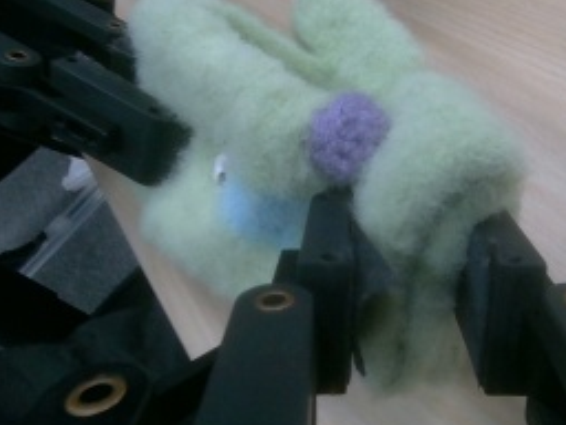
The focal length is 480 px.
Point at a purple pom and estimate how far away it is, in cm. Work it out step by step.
Position in the image: (348, 122)
Endpoints: (320, 168), (369, 97)
Span in the image = sqrt((369 - 320)^2 + (168 - 97)^2) = 86 px
Actual span ≈ 1.7 cm
Distance from the camera = focal length * actual span / span in the image = 480 * 1.7 / 86 = 9.5 cm
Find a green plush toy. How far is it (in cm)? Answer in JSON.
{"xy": [319, 109], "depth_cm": 9.8}
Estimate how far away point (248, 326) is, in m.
0.063
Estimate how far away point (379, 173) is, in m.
0.089
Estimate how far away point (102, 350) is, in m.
0.296
